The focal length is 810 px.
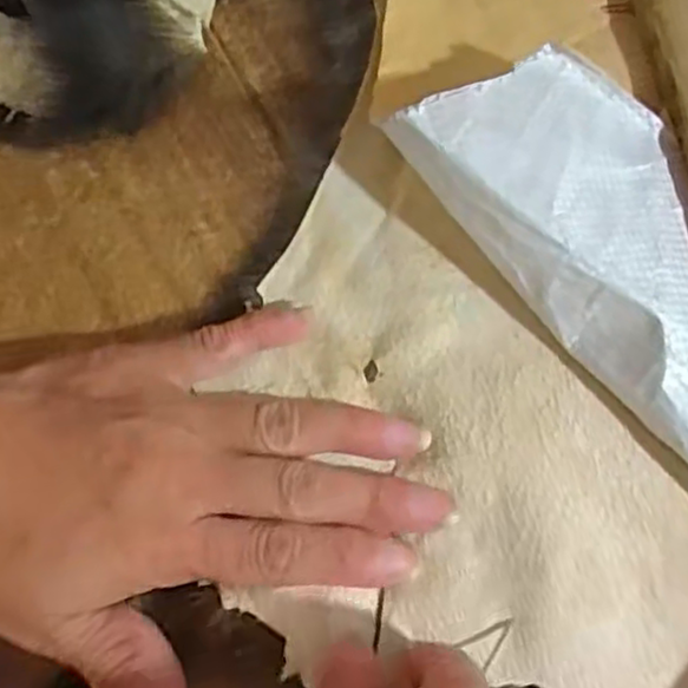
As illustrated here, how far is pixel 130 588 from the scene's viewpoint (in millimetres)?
238

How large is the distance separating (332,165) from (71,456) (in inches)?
5.22

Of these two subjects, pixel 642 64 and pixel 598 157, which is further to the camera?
pixel 642 64

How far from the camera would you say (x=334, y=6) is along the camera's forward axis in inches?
12.41

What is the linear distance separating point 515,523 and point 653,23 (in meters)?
0.194

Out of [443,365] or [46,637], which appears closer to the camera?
[46,637]

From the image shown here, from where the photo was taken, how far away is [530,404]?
0.260 m

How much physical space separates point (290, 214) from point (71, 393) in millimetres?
97

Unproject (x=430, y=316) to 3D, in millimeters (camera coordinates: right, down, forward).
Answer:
(29, -10, 273)

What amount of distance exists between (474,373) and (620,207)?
7.3 centimetres

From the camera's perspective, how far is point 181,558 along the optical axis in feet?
0.786

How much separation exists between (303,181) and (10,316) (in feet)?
0.369

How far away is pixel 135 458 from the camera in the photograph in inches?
9.44

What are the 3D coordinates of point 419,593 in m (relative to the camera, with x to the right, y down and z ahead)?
(0.023, 0.073, 0.250)

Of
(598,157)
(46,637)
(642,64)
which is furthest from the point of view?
(642,64)

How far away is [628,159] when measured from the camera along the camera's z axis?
27.3 cm

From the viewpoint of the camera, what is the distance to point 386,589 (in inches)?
9.85

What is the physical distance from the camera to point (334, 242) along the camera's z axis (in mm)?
285

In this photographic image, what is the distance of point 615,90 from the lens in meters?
0.280

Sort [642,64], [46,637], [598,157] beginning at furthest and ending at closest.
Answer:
[642,64] → [598,157] → [46,637]

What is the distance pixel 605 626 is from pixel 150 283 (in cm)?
18.3

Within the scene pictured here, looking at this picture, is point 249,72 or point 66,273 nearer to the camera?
point 66,273

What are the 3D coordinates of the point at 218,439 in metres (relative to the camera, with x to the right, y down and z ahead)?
(-0.037, 0.028, 0.251)
